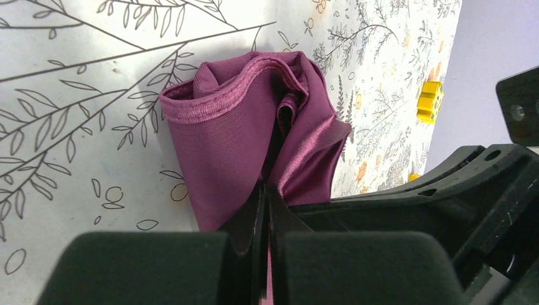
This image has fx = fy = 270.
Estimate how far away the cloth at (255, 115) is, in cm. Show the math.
True span ≈ 6.0 cm
Opposite edges: (240, 57), (274, 185)
Apparent span = √((274 − 240)² + (185 − 57)²) = 132 px
Distance from the camera = focal length × true span / apparent span = 270 × 6.0 / 132 = 12.3 cm
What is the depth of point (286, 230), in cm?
8.4
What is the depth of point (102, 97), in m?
0.085
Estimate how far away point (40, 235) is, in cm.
8.1
